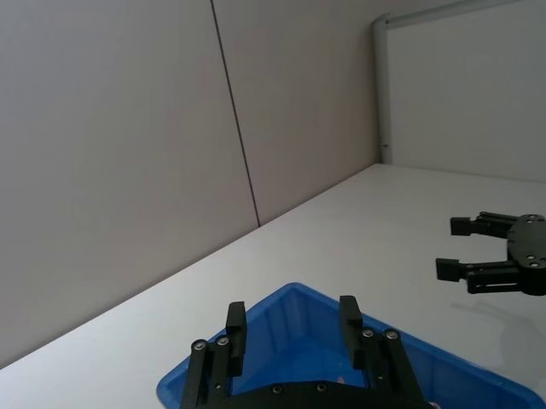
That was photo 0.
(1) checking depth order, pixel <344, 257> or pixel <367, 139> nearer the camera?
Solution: pixel <344, 257>
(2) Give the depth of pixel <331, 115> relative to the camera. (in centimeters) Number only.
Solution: 77.3
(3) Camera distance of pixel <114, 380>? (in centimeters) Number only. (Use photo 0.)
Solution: 37.1
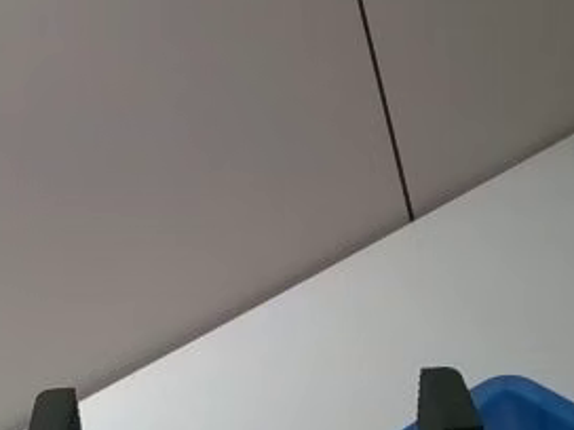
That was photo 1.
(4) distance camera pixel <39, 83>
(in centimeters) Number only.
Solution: 48.2
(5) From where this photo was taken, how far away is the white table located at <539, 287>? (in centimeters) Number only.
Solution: 54.6
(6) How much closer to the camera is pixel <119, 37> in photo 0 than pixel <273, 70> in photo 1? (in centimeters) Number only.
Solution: 12.2
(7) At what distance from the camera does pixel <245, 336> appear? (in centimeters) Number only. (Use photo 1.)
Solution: 56.6
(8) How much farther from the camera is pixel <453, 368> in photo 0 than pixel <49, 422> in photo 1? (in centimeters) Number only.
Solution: 8.9
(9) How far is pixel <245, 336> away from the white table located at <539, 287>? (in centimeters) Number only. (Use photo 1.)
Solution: 19.0
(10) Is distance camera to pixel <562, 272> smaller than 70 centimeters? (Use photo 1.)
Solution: Yes.
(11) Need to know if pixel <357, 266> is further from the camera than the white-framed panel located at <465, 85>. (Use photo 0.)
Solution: No.
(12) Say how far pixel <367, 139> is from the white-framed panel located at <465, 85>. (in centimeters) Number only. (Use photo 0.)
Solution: 25.8
